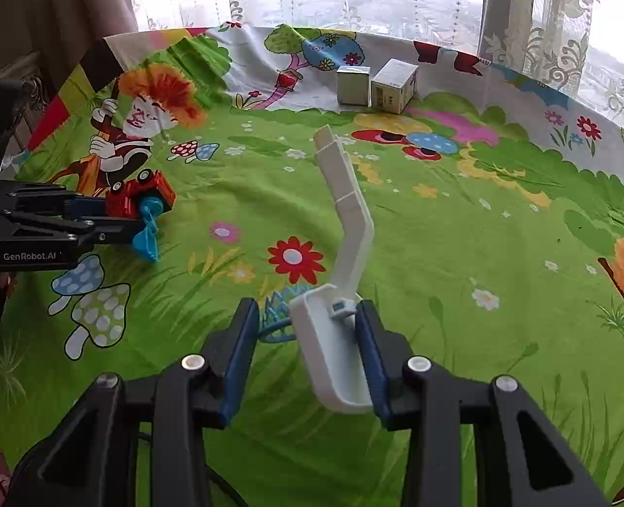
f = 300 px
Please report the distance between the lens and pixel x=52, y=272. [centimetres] 18.7 cm
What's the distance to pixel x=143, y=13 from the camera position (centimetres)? 44.6 cm
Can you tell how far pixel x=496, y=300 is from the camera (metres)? 0.164 m
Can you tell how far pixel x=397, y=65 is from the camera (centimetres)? 31.8 cm
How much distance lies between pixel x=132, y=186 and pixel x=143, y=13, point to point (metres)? 0.622 m
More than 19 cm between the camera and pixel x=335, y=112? yes
